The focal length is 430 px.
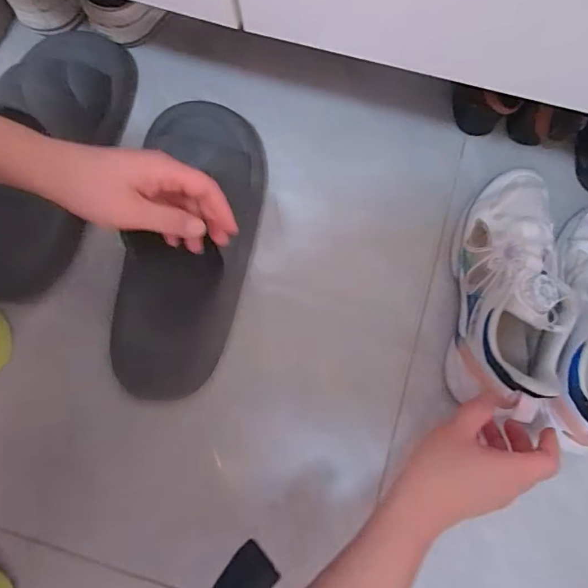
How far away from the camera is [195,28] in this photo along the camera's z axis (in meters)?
0.485

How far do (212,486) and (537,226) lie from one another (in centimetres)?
39.4

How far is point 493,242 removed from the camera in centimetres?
38.9

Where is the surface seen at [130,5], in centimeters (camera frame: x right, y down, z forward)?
(-17.7, -31.5, 46.8)

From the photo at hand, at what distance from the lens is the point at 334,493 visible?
16.37 inches

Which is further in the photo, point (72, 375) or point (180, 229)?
point (72, 375)

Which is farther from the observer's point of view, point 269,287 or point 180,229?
point 269,287

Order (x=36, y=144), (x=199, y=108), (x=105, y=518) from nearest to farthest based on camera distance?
1. (x=36, y=144)
2. (x=105, y=518)
3. (x=199, y=108)

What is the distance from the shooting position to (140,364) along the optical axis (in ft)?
1.427

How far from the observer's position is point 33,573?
16.48 inches

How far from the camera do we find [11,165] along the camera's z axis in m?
0.290

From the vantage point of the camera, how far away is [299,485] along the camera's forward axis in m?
0.425

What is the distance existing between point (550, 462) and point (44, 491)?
1.460ft

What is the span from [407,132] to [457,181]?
0.266 feet

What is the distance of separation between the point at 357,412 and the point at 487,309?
166mm

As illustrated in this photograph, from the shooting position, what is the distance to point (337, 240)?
0.475m

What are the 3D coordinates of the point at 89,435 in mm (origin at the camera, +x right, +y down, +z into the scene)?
(-199, 138, 440)

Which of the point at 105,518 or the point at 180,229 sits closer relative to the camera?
the point at 180,229

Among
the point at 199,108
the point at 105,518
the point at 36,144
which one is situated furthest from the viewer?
the point at 199,108

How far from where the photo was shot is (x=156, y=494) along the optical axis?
0.421m

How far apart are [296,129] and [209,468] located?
0.378 m

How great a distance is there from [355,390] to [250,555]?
0.196m

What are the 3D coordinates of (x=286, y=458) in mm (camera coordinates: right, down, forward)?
(-6, 162, 437)
